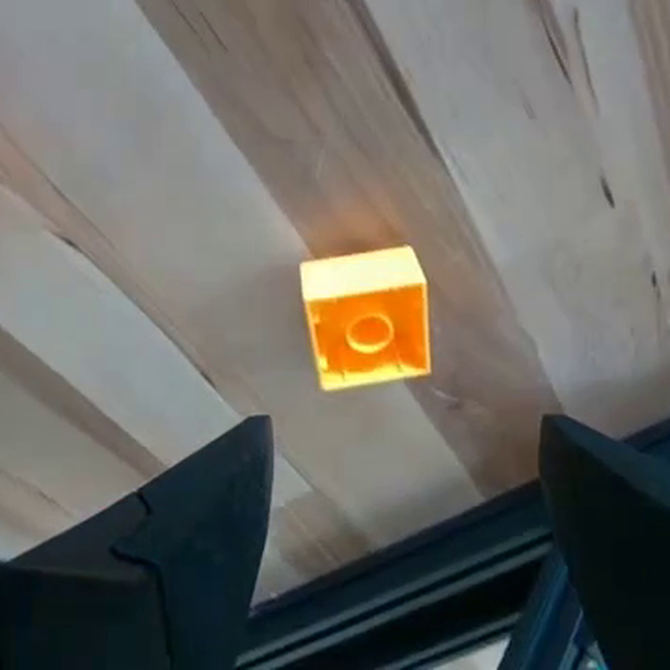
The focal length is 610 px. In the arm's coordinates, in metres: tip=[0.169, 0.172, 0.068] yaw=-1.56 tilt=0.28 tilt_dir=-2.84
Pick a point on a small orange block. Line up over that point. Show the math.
Small orange block: pixel (363, 287)
Spot straight below the gripper: (378, 270)
Offset right in the picture ≈ -0.004 m
Offset up in the picture ≈ -0.002 m
Picture right, in the arm's axes = (cos(yaw), sin(yaw)) = (cos(-1.56), sin(-1.56)) = (0.011, -1.000)
Picture up, in the arm's axes = (-sin(yaw), cos(yaw)) = (1.000, 0.011)
Move = offset right × picture right + offset up × picture up = -0.004 × (0.011, -1.000) + (-0.002) × (1.000, 0.011) = (-0.002, 0.004) m
New position = tip + move = (0.169, 0.172) + (-0.002, 0.004) = (0.167, 0.176) m
Length of the move = √((-0.002)² + 0.004²) = 0.004 m
Lined up already (within 0.02 m)? 0.004 < 0.02, so yes
